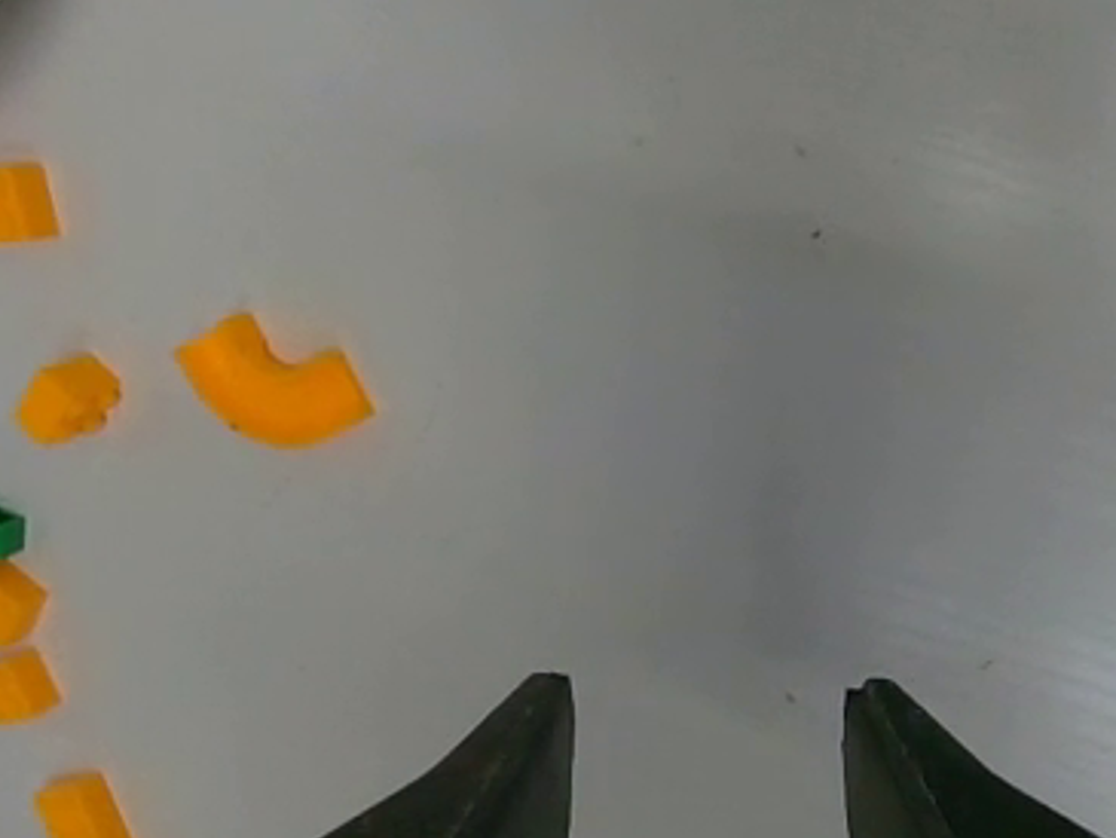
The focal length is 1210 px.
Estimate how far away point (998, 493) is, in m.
0.22
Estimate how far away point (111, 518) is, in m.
0.28
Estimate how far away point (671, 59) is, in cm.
21.4
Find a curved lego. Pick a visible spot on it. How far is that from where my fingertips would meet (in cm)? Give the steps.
Where the fingertips would meet: at (705, 700), depth ≈ 14.9 cm
Curved lego: at (276, 383), depth ≈ 25.3 cm
Ahead = object depth − fingertip depth = 25.3 − 14.9 = 10.4 cm
Right of the fingertips ≈ -9.2 cm
Down from the fingertips ≈ -5.1 cm
Total distance = √(ahead² + right² + down²) = √(10.4² + (-9.2)² + (-5.1)²) = 14.8 cm
